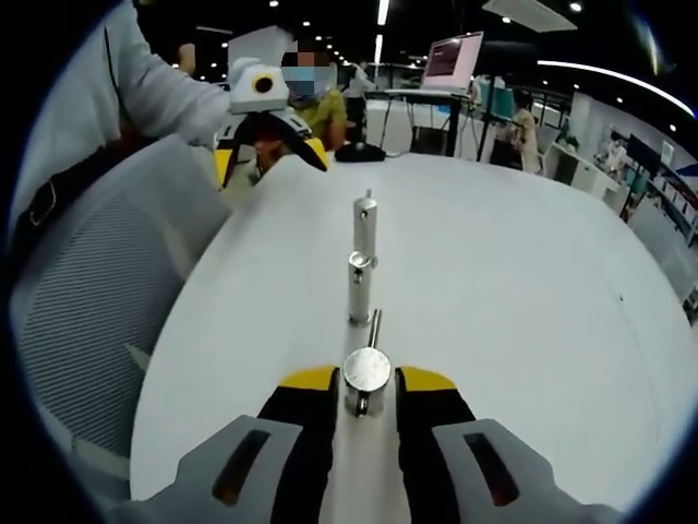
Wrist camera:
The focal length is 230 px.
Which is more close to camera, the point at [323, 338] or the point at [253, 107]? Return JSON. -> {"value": "point at [323, 338]"}
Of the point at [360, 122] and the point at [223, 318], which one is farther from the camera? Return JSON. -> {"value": "point at [360, 122]"}
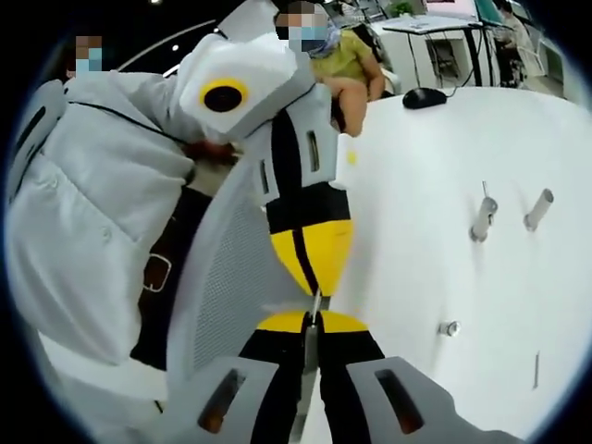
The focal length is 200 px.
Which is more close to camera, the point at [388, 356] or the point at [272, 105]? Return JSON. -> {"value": "point at [272, 105]"}
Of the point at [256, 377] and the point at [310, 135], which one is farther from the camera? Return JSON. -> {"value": "point at [310, 135]"}
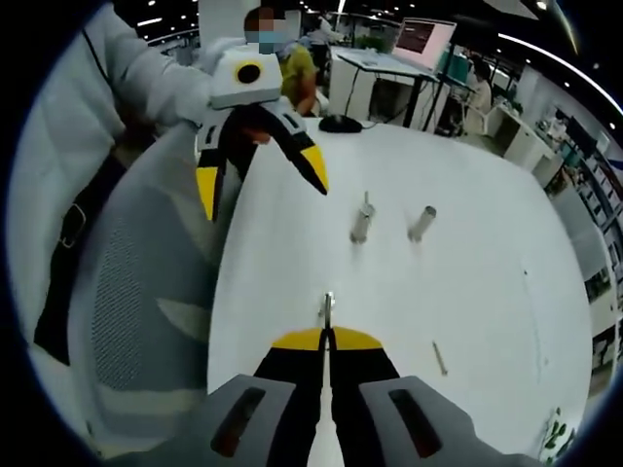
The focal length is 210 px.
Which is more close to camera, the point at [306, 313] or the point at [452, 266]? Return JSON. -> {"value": "point at [306, 313]"}
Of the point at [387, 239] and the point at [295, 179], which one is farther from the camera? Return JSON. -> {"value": "point at [295, 179]"}
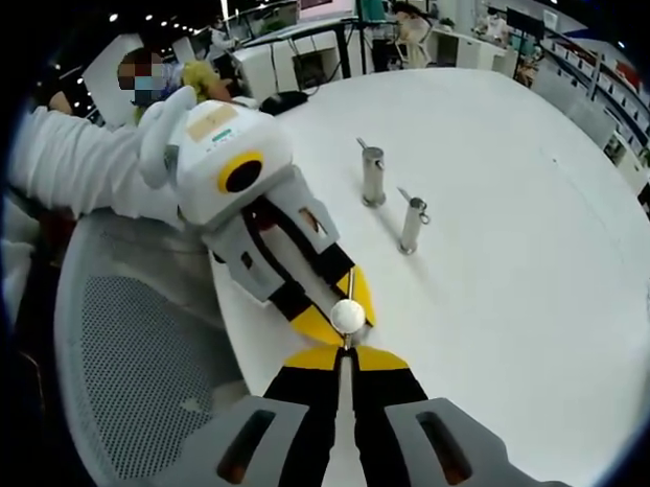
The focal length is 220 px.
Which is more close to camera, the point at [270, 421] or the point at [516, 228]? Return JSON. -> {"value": "point at [270, 421]"}
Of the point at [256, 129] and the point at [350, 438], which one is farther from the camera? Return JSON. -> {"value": "point at [350, 438]"}
